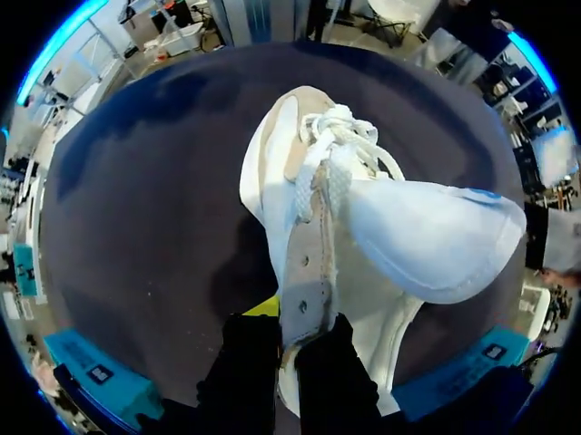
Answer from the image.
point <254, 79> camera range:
9.5 inches
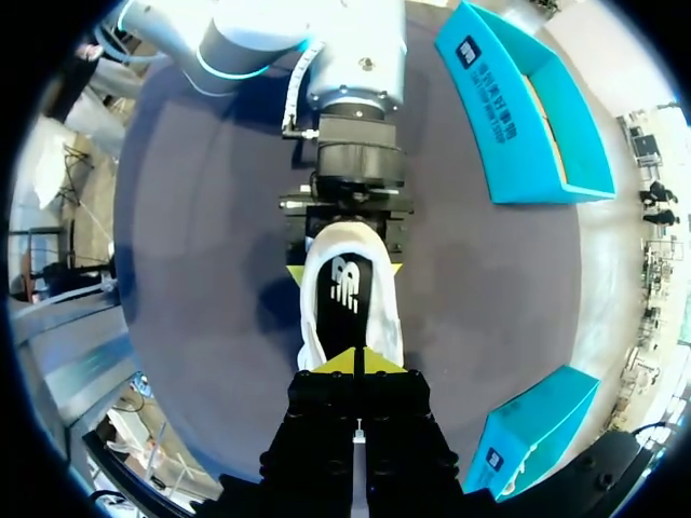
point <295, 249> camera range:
8.6 inches
